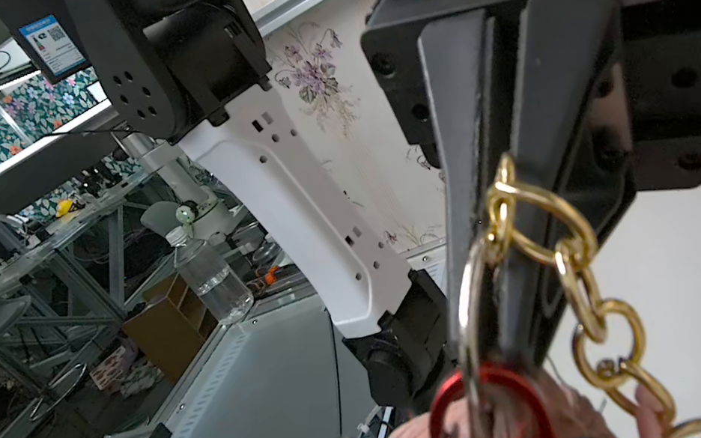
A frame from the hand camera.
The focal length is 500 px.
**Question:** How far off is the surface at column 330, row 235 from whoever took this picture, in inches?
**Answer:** 15.9

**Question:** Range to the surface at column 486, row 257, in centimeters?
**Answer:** 9.7

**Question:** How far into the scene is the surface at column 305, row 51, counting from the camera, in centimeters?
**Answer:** 70.2

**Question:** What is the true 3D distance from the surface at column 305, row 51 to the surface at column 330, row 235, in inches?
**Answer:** 14.9

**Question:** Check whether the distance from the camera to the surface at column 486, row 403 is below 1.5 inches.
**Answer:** no

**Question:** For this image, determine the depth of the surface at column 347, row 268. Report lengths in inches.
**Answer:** 16.1

